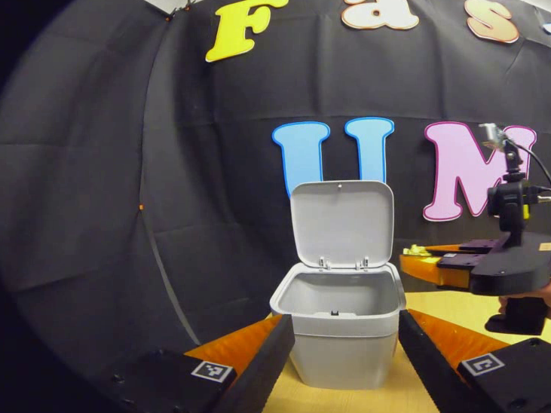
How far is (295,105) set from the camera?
62.0cm

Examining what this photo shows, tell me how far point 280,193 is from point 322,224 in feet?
0.896

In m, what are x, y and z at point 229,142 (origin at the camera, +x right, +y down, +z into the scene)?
(-0.152, -0.222, 0.725)

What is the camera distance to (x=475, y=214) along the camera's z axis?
1.658 ft

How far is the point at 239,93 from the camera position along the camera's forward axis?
671mm

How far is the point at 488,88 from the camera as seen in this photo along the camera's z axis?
38.9 cm

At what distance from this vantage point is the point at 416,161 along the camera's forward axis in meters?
0.541

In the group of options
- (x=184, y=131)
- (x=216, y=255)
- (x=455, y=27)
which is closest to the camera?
(x=455, y=27)

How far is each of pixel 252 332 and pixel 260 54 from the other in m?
0.783

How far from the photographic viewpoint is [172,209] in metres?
0.795

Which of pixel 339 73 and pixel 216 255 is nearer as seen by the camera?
pixel 339 73

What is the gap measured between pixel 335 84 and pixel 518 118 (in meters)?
0.557

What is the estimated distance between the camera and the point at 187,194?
2.667 ft

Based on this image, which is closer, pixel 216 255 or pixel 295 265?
pixel 295 265

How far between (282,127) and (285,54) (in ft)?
0.866

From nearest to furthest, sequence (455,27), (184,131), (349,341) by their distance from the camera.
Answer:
(349,341) < (455,27) < (184,131)

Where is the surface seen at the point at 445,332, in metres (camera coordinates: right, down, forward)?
(0.085, 0.082, 0.089)

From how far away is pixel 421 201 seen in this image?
1.857ft

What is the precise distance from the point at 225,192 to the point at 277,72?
0.450 metres

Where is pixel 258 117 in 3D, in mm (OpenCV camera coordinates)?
(-61, -294, 669)

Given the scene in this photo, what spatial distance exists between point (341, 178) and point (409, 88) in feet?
1.125

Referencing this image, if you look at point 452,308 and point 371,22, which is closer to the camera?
point 371,22

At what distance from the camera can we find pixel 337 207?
44.3 cm
